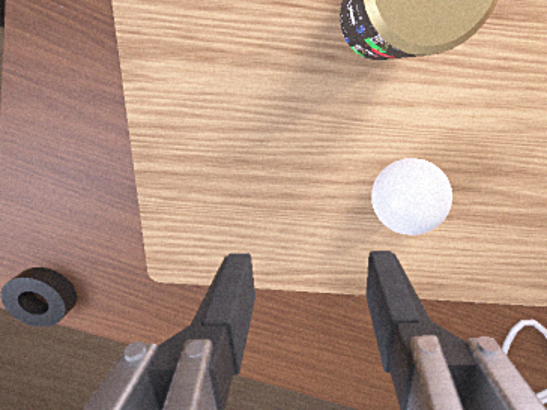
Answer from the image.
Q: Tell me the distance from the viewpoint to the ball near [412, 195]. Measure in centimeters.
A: around 23.3 centimeters
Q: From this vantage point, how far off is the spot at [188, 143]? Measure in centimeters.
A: around 30.2 centimeters
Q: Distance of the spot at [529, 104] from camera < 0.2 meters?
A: no
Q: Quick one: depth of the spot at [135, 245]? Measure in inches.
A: around 14.0 inches
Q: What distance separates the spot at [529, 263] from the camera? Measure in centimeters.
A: around 31.3 centimeters
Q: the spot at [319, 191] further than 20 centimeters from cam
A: yes
